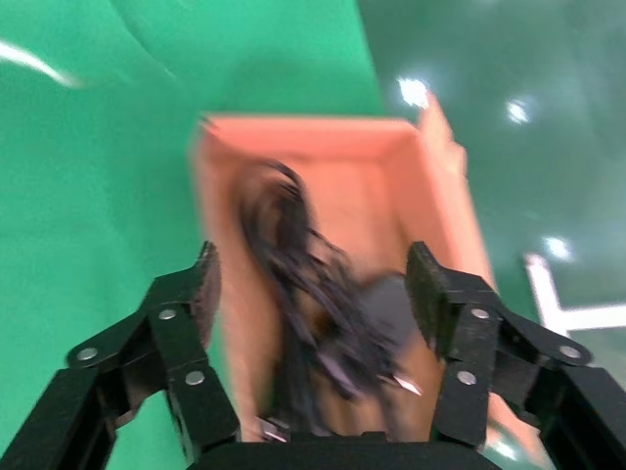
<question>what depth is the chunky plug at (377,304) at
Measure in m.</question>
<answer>~0.356 m</answer>
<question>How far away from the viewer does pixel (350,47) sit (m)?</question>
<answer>~0.449 m</answer>
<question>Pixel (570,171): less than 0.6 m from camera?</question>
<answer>no</answer>
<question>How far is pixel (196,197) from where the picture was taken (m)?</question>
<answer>~0.320 m</answer>
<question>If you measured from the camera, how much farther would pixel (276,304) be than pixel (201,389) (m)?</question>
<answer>~0.240 m</answer>
